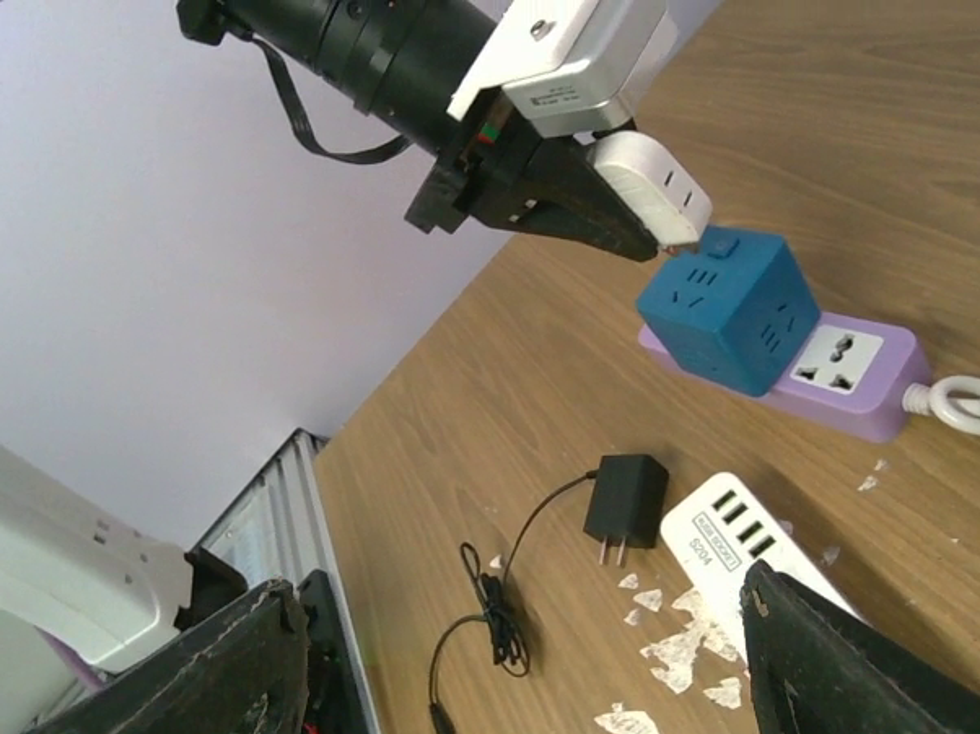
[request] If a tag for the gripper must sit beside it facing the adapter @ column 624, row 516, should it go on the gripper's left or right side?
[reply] right
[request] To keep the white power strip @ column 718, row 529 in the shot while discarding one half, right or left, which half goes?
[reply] left
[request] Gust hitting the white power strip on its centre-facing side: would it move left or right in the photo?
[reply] right
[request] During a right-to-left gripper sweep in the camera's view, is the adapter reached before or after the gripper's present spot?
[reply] before
